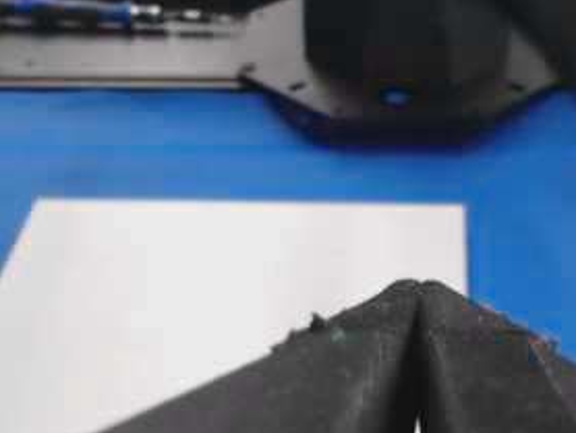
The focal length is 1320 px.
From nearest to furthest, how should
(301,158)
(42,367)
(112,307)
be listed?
(42,367), (112,307), (301,158)

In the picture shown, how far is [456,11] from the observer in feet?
2.450

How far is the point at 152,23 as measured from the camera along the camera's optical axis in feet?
2.975

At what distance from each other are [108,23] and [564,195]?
360mm

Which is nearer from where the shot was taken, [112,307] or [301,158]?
[112,307]

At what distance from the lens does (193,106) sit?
79.5cm

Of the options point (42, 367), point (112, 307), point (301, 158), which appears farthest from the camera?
point (301, 158)

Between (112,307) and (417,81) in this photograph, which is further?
(417,81)

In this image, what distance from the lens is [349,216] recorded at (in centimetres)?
68.5

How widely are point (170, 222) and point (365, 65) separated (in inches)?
6.37

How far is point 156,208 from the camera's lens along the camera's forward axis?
697mm

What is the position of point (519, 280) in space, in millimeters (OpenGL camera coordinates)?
(112, -31, -634)

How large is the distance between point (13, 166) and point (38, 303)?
13.6cm

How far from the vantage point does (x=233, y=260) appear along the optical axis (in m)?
0.654

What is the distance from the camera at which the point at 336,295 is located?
627 millimetres

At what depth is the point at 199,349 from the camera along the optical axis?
59.6 centimetres

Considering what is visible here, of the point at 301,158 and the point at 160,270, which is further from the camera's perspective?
the point at 301,158

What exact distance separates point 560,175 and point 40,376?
0.614 metres

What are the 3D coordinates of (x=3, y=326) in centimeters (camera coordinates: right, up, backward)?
(-12.9, -5.0, -61.1)

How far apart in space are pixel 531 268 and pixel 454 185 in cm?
8.4

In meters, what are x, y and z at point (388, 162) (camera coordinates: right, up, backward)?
(0.056, 0.030, -0.732)

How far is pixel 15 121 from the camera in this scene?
78.5cm

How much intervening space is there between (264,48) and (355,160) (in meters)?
0.125
